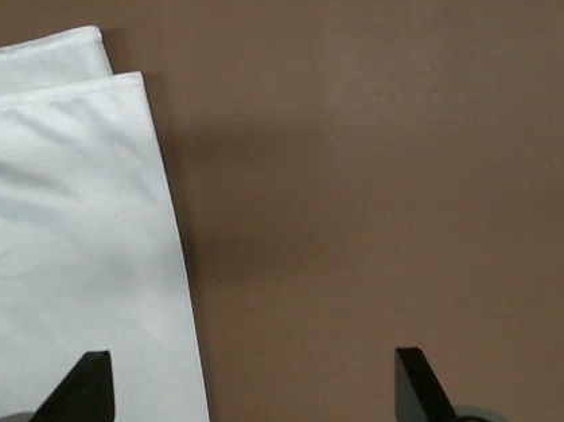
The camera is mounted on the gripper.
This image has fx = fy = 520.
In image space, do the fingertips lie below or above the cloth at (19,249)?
below
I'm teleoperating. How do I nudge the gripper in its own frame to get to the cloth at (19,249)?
20.3 centimetres to the left / 3.3 centimetres down / 25.1 centimetres forward
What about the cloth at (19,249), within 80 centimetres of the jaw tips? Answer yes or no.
yes
